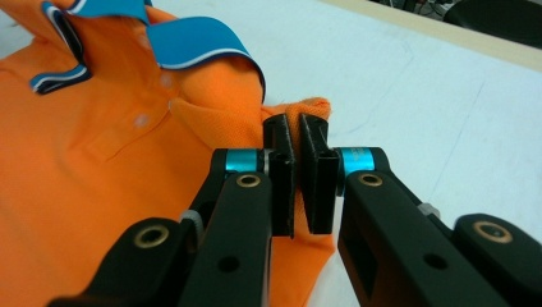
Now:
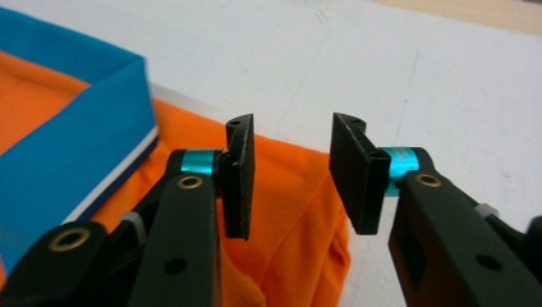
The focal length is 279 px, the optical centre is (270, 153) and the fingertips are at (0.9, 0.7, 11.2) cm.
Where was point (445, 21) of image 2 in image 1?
[509, 65]
